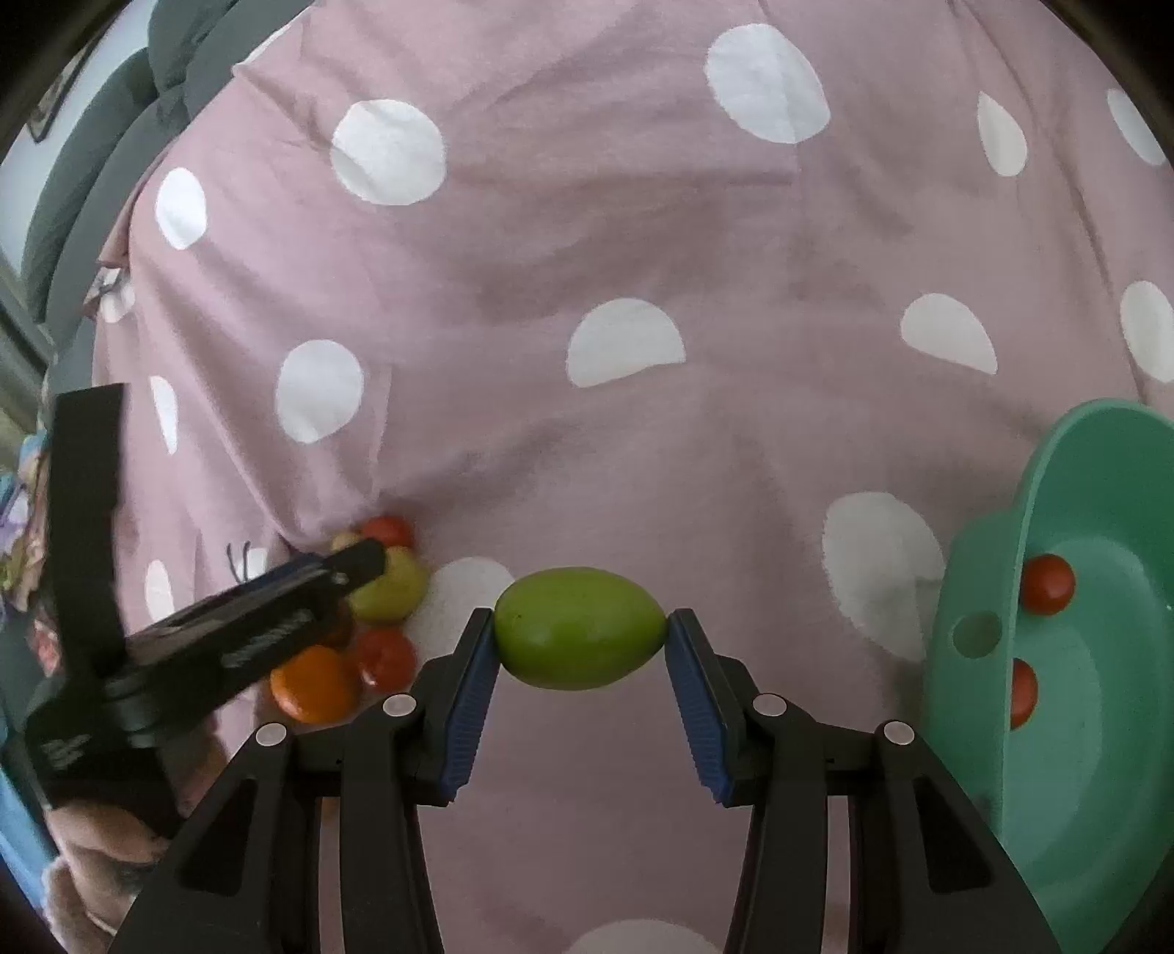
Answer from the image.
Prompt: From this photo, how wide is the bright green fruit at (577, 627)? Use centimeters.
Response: Maybe 4.1 cm.

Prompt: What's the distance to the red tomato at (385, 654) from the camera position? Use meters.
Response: 0.181 m or so.

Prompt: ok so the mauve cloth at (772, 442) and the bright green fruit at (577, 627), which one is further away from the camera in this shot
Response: The mauve cloth is further.

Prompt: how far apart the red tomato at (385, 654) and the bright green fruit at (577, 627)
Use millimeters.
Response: Close to 127 mm.

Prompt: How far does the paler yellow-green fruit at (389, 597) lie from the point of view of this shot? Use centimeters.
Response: It's roughly 19.6 cm from the lens.

